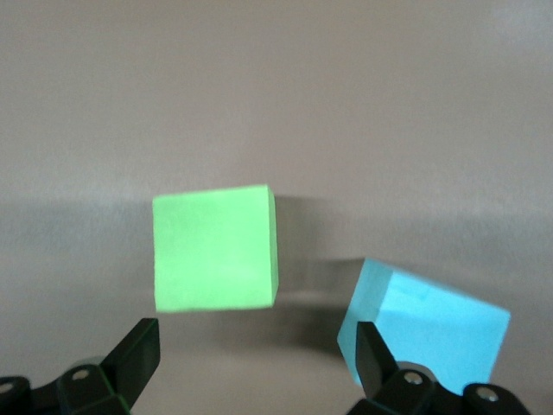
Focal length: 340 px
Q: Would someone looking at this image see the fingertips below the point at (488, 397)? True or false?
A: False
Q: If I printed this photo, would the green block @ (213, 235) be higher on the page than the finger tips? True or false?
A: True
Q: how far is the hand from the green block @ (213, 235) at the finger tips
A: Around 5.5 cm
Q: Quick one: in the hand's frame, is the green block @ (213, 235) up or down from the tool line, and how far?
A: 5.0 cm up
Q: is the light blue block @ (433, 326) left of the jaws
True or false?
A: False
